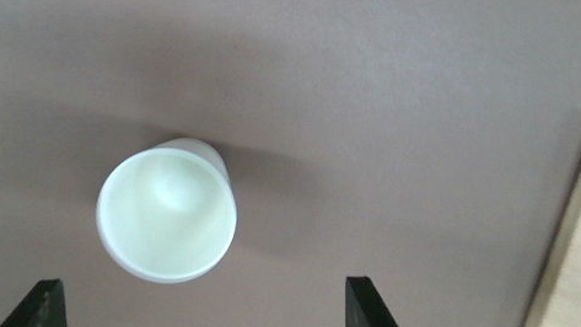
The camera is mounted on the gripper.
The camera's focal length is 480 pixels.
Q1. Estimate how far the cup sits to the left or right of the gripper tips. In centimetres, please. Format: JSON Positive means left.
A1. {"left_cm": 3.7}

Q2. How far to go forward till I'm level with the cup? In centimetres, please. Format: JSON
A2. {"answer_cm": 17.2}

